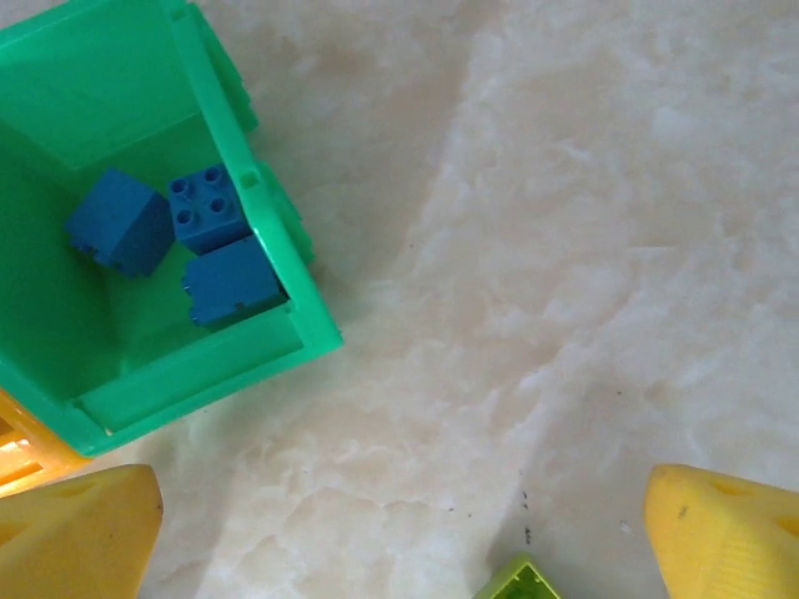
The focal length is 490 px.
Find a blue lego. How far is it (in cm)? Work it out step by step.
Pixel: (120, 225)
Opposite edges: (100, 262), (149, 187)
Size in pixels = √((149 − 100)² + (262 − 187)²) = 90 px
Real size ≈ 4.2 cm
Distance from the camera = focal length × real size / size in pixels = 490 × 4.2 / 90 = 22.9 cm
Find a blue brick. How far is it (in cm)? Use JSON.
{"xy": [229, 281], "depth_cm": 21.7}
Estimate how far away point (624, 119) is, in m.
0.252
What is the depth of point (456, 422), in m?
0.223
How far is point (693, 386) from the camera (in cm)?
21.4
